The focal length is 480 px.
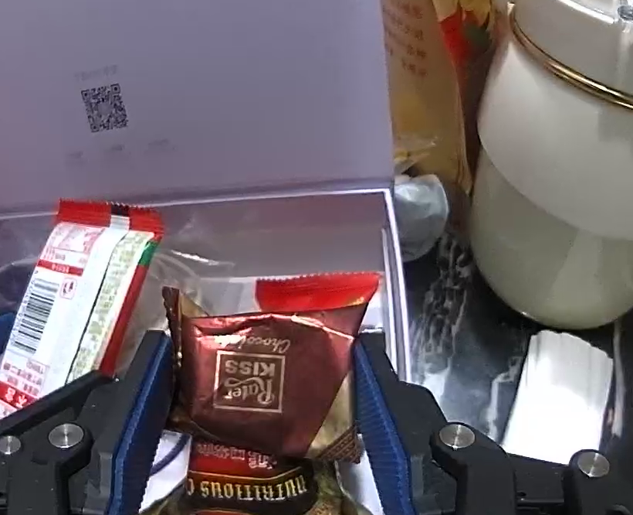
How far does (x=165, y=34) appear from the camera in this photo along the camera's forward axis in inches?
6.03

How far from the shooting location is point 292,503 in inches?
4.65

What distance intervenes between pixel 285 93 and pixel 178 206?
0.218ft

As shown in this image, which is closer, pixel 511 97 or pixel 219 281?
pixel 511 97

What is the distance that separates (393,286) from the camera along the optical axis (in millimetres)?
173

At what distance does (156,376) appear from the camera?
0.328 feet

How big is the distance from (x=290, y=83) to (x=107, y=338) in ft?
0.365

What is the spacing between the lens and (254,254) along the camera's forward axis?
21.4cm

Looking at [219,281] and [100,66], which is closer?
[100,66]

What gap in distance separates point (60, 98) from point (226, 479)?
0.521ft

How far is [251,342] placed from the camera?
0.117m

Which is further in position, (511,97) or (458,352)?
(458,352)

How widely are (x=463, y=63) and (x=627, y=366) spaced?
151 mm

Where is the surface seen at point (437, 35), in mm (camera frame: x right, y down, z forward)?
(45, -77, 152)

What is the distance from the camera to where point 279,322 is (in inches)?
4.66

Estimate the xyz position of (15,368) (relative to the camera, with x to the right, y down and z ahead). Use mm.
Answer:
(-111, 44, 149)

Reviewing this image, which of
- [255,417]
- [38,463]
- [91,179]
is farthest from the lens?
[91,179]

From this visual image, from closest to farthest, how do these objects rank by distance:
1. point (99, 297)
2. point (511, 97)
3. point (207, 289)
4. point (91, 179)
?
point (511, 97), point (99, 297), point (91, 179), point (207, 289)

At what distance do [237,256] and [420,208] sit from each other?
0.085m

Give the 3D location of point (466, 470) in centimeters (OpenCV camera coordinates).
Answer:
(2.6, 3.6, 7.3)

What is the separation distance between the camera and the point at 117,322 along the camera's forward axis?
0.509 ft

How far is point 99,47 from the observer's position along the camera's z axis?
156 millimetres

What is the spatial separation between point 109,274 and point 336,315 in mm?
91
